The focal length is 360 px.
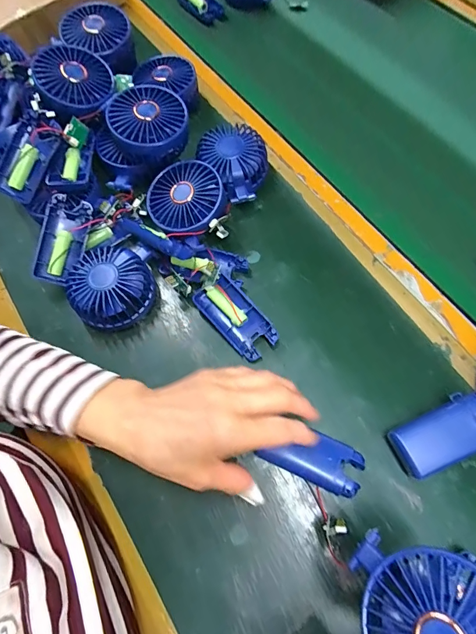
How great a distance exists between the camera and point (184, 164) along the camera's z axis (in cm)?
39.9

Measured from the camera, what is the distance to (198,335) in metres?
0.377

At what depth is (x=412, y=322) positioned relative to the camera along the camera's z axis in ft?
1.225

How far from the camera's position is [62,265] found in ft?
1.276

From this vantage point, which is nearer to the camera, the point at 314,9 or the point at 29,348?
the point at 29,348

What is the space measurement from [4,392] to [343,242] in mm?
356

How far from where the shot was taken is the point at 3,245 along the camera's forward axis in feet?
1.471

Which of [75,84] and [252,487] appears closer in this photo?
[252,487]

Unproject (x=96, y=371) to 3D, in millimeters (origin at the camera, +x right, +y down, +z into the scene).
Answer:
(-108, 42, 274)

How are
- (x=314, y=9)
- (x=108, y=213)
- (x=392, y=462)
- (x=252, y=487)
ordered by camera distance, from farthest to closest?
(x=314, y=9) > (x=108, y=213) > (x=392, y=462) > (x=252, y=487)

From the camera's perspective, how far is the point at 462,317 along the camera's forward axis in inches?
14.64

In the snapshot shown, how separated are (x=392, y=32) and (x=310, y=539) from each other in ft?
2.523

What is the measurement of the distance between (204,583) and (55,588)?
0.135 m

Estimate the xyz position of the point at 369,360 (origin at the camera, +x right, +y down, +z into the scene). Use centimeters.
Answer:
(13.2, 4.4, 36.1)

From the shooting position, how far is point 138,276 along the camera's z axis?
36.8cm

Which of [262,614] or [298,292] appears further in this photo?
[298,292]

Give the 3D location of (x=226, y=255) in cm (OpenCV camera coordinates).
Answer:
(-1.3, -6.9, 40.1)

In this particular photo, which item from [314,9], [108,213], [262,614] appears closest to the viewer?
[262,614]

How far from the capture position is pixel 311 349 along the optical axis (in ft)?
1.215

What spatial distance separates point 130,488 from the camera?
323mm

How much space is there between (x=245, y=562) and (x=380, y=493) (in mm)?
131

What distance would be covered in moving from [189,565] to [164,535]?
0.031 metres

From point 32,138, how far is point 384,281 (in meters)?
0.410
